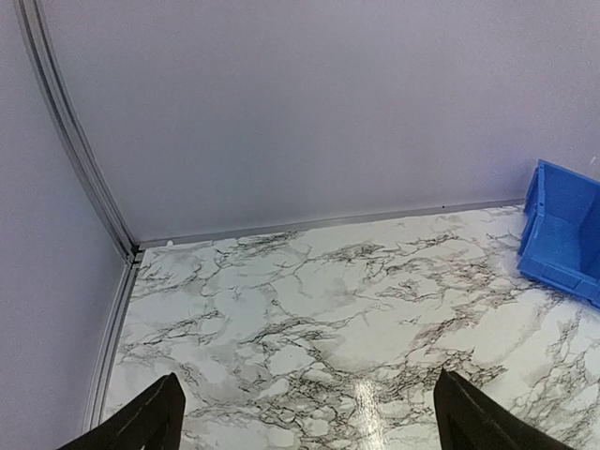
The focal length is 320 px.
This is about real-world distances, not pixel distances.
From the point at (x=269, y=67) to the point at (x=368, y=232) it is 12.4 inches.
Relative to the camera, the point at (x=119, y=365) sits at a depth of 14.9 inches.
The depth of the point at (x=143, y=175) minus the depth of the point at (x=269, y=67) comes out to 3.6 inches.
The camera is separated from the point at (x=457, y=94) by 17.4 inches.
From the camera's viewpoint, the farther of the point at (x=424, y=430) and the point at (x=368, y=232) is the point at (x=368, y=232).
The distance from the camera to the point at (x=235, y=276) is 19.5 inches.
